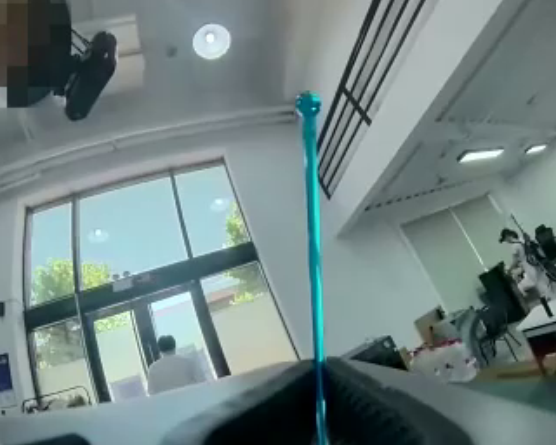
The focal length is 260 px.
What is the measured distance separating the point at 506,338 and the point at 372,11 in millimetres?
4153

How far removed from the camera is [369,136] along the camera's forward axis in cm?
257.7

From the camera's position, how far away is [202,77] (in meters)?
3.932

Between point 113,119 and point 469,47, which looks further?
point 113,119

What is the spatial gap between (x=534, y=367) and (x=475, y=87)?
2832 millimetres

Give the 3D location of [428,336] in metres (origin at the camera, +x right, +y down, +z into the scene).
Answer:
(2.043, 1.593, 3.064)

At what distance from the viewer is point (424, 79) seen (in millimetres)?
1743

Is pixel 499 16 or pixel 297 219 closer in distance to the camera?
pixel 499 16

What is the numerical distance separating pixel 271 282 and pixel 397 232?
215.4cm

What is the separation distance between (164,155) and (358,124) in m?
2.921

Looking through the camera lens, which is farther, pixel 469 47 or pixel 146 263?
pixel 146 263

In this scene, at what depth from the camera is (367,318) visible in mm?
3189

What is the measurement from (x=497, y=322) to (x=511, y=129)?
9.327ft

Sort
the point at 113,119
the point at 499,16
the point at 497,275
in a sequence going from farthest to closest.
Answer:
the point at 113,119 → the point at 497,275 → the point at 499,16

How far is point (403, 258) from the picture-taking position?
369.4 cm

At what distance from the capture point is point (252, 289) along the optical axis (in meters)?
3.547

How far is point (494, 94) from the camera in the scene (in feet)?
7.257

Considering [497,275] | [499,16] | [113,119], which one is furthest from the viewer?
[113,119]

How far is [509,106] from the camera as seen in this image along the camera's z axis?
245.8cm

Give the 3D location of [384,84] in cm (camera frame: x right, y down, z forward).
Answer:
(105.5, -144.3, 238.3)

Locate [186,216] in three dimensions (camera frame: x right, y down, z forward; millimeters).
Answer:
(-1385, -96, 3973)

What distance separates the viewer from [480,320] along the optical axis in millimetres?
2679

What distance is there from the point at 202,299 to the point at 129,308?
0.993 metres
